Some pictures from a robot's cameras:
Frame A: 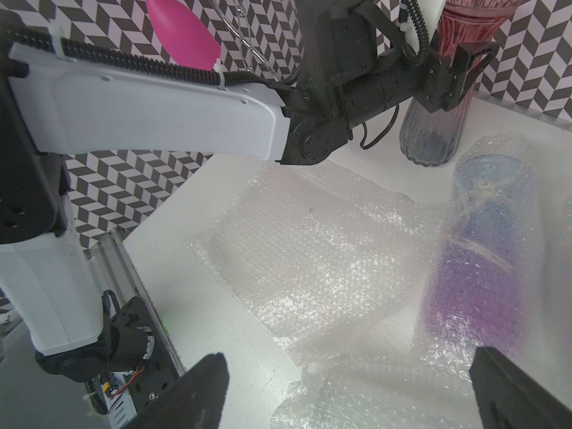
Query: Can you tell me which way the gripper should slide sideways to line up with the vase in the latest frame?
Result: right
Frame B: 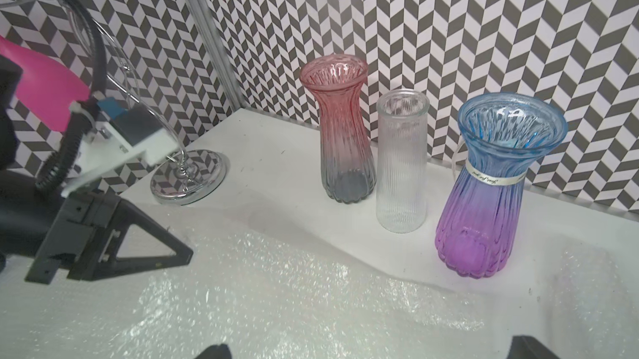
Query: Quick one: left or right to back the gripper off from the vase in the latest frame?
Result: left
